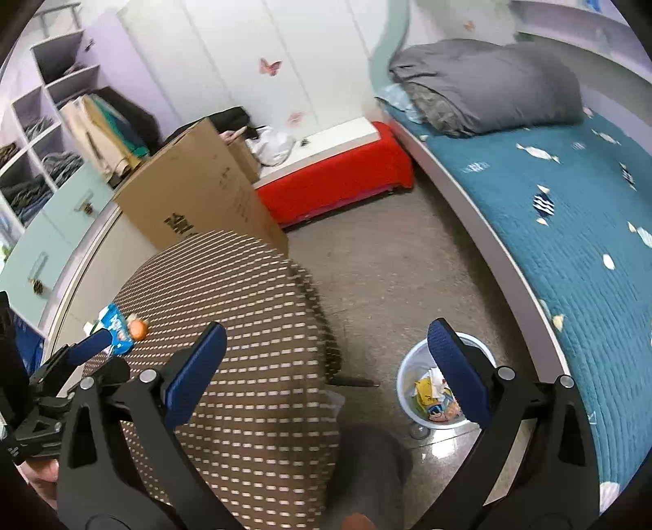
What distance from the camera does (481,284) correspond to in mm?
839

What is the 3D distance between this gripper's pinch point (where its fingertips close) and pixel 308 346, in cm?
8.1

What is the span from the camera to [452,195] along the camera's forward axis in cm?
75.5

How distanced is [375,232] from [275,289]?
3.379 ft

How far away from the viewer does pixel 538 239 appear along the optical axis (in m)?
0.43

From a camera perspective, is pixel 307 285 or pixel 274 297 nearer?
pixel 274 297

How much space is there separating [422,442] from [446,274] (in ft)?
2.13

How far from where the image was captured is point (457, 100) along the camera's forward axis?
0.68m

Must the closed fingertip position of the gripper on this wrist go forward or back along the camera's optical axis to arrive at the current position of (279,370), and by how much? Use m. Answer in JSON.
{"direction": "forward", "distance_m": 0.060}

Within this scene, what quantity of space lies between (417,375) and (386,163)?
3.154 feet

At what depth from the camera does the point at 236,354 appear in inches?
8.44

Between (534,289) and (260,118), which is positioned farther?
(260,118)

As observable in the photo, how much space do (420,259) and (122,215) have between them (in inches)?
52.09

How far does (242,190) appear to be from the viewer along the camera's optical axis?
1.06 metres

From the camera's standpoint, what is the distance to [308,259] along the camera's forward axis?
1279 millimetres

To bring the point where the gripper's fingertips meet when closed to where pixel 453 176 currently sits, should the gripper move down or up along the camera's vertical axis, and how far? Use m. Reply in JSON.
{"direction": "up", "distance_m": 0.273}

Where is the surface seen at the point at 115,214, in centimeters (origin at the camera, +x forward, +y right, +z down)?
(77.9, -89.9, -15.6)

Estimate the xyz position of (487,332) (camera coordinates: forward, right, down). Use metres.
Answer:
(0.718, 0.561, 0.286)

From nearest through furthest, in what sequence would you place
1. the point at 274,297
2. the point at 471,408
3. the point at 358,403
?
the point at 471,408 < the point at 274,297 < the point at 358,403

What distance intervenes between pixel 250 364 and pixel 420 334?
0.77 m

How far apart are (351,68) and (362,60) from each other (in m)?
0.08

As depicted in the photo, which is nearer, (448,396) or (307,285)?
(307,285)

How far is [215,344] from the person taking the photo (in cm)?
9.4

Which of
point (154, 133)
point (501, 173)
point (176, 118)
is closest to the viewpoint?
point (501, 173)

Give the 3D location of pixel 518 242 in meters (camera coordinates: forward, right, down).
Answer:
(0.453, 0.440, -0.020)

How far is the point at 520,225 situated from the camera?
18.60 inches

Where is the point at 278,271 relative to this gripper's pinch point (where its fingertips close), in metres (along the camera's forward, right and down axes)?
(0.137, -0.053, -0.015)
